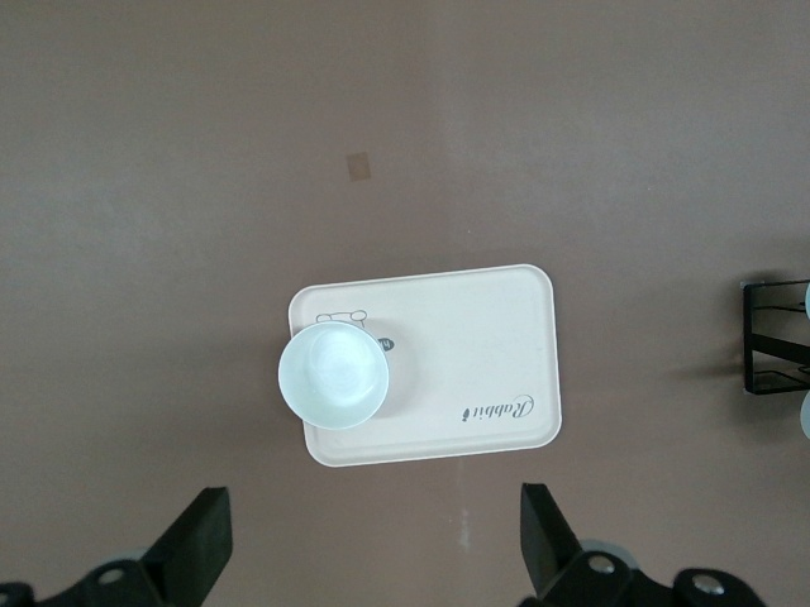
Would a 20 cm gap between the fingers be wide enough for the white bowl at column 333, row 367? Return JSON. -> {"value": true}
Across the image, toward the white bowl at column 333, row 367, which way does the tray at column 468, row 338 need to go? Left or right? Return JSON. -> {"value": "left"}
